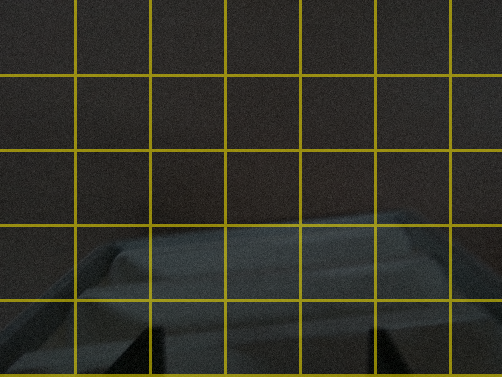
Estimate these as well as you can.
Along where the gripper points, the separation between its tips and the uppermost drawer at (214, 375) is 20 mm.
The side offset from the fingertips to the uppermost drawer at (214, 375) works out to 30 mm left.
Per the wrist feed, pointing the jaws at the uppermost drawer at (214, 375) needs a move down.
